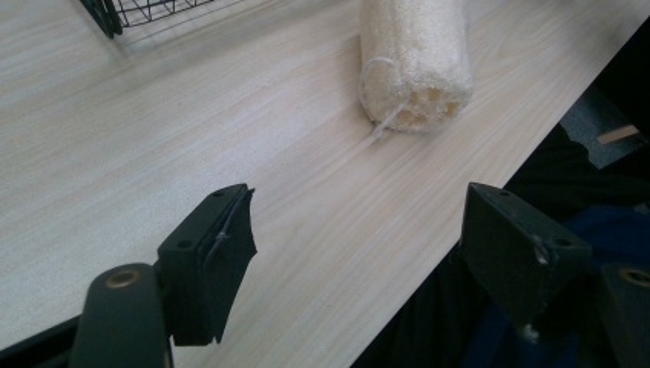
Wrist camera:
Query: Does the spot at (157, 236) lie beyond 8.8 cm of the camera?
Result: yes
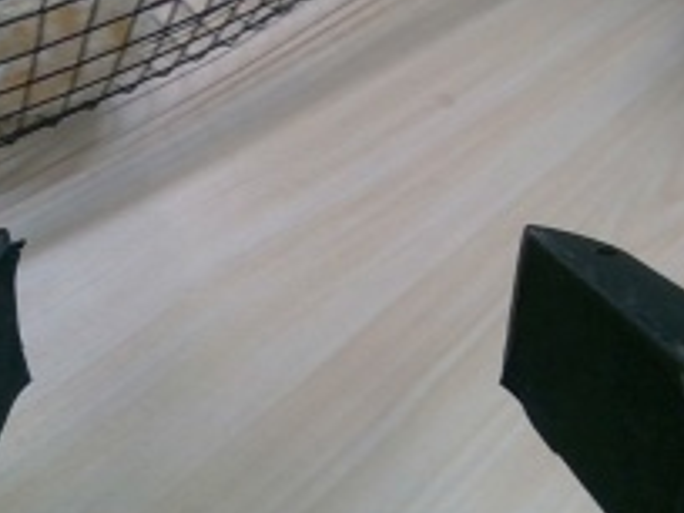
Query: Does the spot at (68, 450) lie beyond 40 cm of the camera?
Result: no
